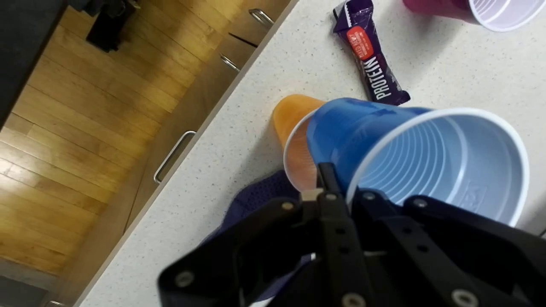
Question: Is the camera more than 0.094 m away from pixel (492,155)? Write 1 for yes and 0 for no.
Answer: 1

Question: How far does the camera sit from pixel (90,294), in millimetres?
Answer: Around 409 mm.

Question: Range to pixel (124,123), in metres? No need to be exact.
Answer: Around 1.20 m.

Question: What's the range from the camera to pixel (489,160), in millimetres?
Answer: Around 161 mm.

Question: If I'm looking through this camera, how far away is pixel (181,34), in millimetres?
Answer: Around 1127 mm.

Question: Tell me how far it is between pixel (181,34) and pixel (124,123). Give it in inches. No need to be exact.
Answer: Around 16 in.

